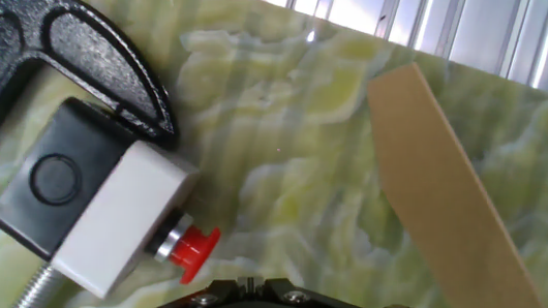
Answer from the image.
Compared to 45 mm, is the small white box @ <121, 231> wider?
no

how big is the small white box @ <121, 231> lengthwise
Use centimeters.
7.4

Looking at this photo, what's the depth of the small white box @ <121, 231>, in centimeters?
22.1

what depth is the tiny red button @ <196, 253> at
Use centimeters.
24.5

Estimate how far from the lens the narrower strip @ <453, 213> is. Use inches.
9.1

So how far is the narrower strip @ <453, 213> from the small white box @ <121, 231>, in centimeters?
16.1

